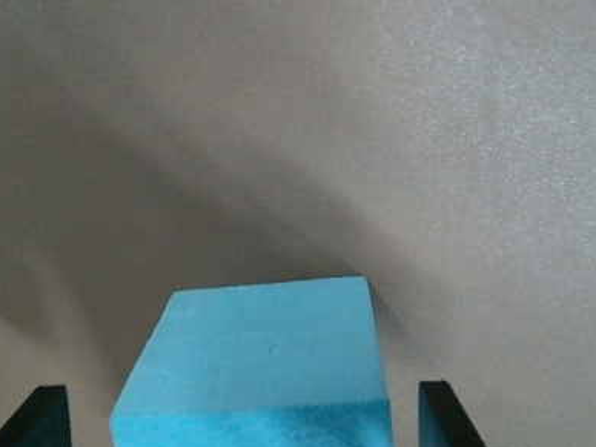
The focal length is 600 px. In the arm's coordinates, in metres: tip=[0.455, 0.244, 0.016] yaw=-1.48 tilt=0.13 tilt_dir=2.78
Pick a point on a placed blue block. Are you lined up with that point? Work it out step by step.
Placed blue block: at (252, 417)
Going straight down, the gripper lands at: (245, 390)
Error right in the picture ≈ 0.006 m
Error up in the picture ≈ 0.021 m, after correcting for the viewing angle (in raw pixels, the point is below the landing spot)
Picture right, in the arm's axes = (cos(yaw), sin(yaw)) = (cos(-1.48), sin(-1.48)) = (0.091, -0.996)
Picture up, in the arm's axes = (-sin(yaw), cos(yaw)) = (0.996, 0.091)
Move = error right × picture right + error up × picture up = 0.006 × (0.091, -0.996) + 0.021 × (0.996, 0.091) = (0.021, -0.004) m
Target = tip + move = (0.455, 0.244) + (0.021, -0.004) = (0.476, 0.240) m
Distance to move = √(0.021² + (-0.004)²) = 0.021 m
Lined up (within 0.02 m)? 0.021 ≥ 0.02, so no
